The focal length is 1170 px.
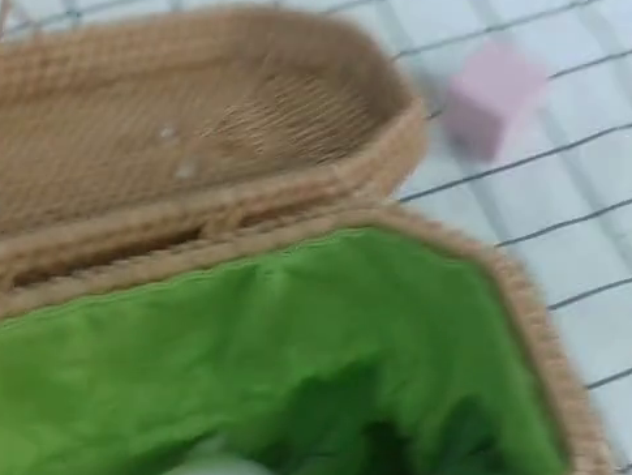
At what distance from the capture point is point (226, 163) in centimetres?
47.8

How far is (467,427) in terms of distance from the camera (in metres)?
0.389

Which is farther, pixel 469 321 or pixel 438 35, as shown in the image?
pixel 438 35

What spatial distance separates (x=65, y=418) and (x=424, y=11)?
0.915ft

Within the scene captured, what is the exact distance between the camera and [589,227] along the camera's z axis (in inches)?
20.23

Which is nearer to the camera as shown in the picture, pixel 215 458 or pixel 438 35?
pixel 215 458

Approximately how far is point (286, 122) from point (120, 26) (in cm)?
7.7

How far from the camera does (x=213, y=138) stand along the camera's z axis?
49.2 cm

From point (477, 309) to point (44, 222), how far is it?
18.3cm

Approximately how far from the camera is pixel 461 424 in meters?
0.391

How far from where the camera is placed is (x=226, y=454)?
1.376ft

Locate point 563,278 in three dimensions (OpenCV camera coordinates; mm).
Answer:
(106, 17, 498)

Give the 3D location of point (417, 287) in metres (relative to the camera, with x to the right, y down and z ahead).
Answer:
(0.032, 0.016, 0.374)

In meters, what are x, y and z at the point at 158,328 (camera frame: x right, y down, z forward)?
(-0.050, 0.029, 0.376)

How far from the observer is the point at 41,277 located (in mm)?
402

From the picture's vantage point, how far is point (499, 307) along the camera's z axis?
357 millimetres

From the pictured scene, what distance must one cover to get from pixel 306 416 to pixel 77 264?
96 millimetres

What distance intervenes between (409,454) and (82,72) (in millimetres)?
211

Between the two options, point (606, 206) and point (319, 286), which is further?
point (606, 206)

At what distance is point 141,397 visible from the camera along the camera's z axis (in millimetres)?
405
